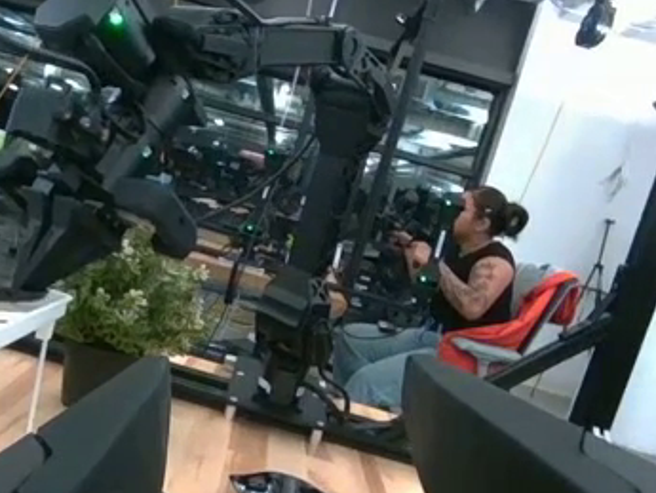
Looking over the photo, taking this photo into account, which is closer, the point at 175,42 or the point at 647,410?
the point at 175,42

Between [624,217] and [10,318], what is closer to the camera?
[10,318]

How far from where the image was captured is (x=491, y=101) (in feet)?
14.340

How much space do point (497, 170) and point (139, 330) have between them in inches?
156.62

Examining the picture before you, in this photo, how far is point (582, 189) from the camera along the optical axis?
417.4 centimetres

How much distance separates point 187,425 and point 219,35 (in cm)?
41.3

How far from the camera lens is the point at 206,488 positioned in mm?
548

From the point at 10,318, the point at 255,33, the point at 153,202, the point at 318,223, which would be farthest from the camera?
the point at 318,223

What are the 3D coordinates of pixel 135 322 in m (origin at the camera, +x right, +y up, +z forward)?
(-0.184, -0.072, 0.566)

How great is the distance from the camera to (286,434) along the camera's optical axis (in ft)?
2.415

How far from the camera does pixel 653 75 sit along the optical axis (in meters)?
4.154

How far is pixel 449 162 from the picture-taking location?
4.404m

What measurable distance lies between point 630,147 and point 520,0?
1195 millimetres

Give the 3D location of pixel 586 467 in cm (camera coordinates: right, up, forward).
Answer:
(2.8, -2.4, 7.0)

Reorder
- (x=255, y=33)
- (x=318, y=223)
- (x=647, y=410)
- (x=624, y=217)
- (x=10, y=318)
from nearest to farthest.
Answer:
(x=10, y=318), (x=255, y=33), (x=318, y=223), (x=647, y=410), (x=624, y=217)

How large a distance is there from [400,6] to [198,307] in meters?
3.957

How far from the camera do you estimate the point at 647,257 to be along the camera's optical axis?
77.1cm

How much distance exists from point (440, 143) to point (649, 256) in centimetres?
373.6

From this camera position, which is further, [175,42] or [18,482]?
[175,42]

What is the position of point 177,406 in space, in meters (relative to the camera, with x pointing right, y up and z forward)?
(-0.182, -0.193, 0.718)

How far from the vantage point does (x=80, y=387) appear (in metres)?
0.612

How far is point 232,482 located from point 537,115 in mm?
4118

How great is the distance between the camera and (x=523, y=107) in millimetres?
4283
